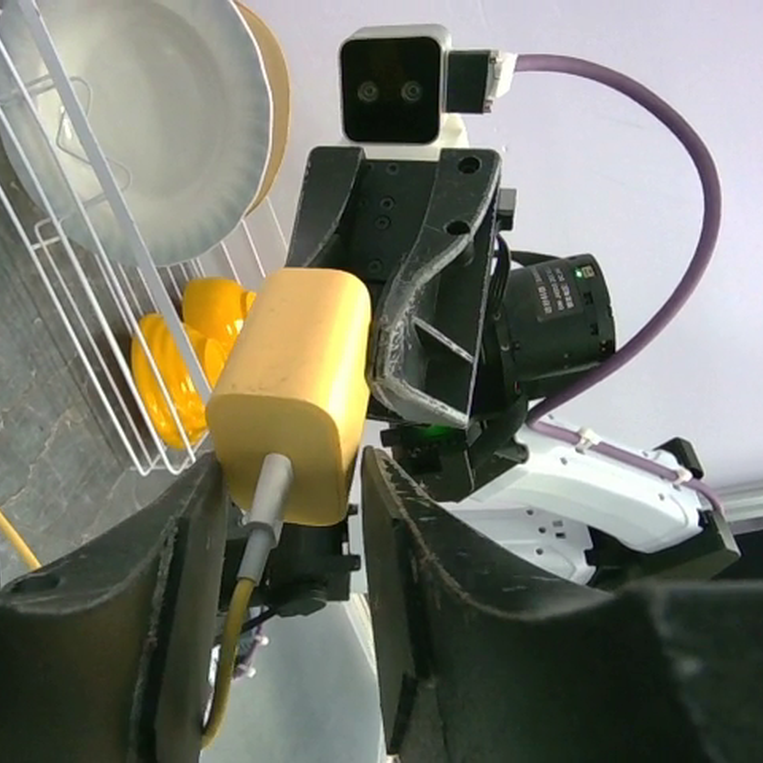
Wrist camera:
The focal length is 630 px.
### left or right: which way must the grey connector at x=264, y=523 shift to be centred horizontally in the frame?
right

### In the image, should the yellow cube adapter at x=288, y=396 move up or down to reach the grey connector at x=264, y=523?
down

